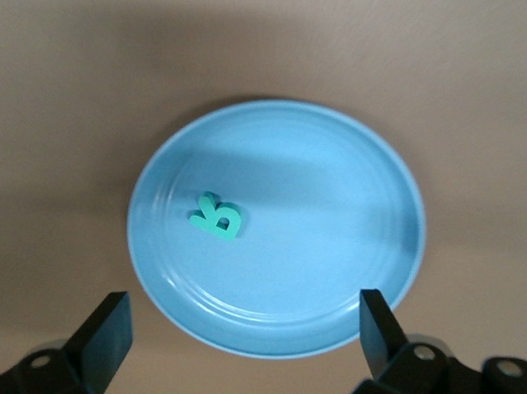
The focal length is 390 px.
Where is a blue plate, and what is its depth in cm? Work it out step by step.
Pixel: (350, 212)
Endpoints: (127, 230), (425, 230)
Span in pixels = 425 − 127 = 298 px
Actual span ≈ 19.7 cm
Depth = focal length × actual span ÷ span in pixels = 390 × 19.7 ÷ 298 = 25.8 cm
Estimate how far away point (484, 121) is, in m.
0.26
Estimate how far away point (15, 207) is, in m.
0.28
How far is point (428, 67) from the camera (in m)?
0.25
